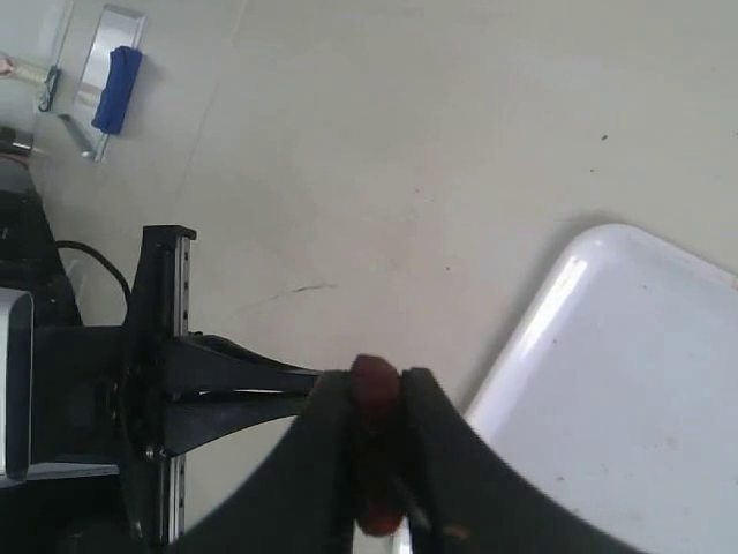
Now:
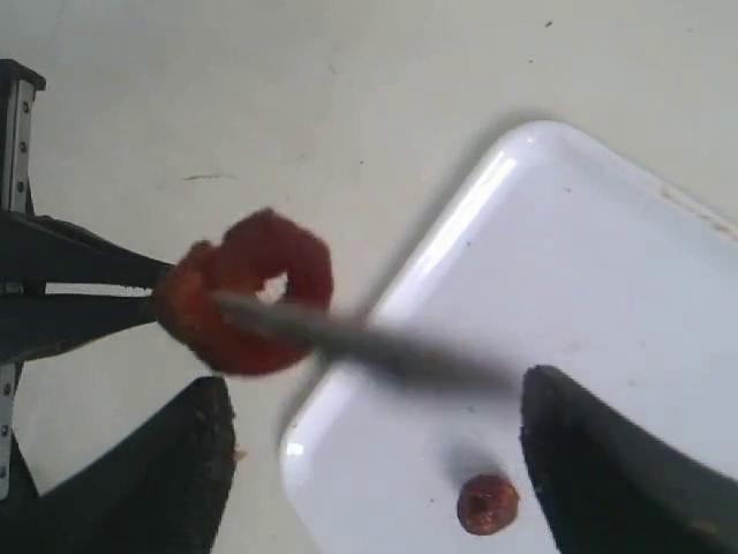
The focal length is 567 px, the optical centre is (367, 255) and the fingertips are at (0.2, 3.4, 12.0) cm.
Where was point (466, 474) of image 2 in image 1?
out of view
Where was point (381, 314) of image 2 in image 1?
[478, 410]
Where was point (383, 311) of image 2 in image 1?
[480, 407]
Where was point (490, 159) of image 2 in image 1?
[564, 262]
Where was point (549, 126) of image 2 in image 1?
[617, 229]
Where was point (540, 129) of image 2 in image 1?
[608, 232]
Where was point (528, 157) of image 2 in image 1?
[600, 258]
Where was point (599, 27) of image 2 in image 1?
[653, 135]
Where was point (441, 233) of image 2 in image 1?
[526, 333]
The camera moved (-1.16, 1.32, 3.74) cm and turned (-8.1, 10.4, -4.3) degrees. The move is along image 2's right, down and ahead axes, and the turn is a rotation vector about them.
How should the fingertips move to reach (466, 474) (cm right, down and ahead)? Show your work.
In image 1: out of view, so can't triangulate
Depth by eye ≈ 28.7 cm
Right of the camera = (x − centre x) × depth ÷ focal length = (466 − 367) × 28.7 ÷ 567 = 5.0 cm
Down from the camera = (y − centre y) × depth ÷ focal length = (474 − 255) × 28.7 ÷ 567 = 11.1 cm
Offset = (right, down, depth) − fingertips = (5.0, 11.1, 28.7) − (0.2, 3.4, 12.0) = (4.8, 7.7, 16.7) cm
Between the fingers? no
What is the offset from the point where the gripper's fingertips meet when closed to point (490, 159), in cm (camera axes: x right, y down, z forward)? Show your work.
In image 1: (564, 262)
Lens distortion: small
Corrected for the turn = (564, 262) rotated by (8.1, -10.4, 4.3) degrees = (457, 193)
Shift in y = 193 − 159 = 34 px
Pixels from centre = 193 − 255 = -62 px
Depth = (focal length × move down − pixels from centre × move ahead) ÷ shift = (567 × 1.32 − (-62) × 3.74) ÷ 34 = (748.44 − (-231.88)) ÷ 34 = 980.32 ÷ 34 = 28.8 cm
Right of the camera = (x − centre x) × depth ÷ focal length = (490 − 367) × 28.8 ÷ 567 = 6.2 cm
Down from the camera = (y − centre y) × depth ÷ focal length = (159 − 255) × 28.8 ÷ 567 = -4.9 cm
Offset = (right, down, depth) − fingertips = (6.2, -4.9, 28.8) − (0.2, 3.4, 12.0) = (6.0, -8.3, 16.8) cm
Between the fingers? no
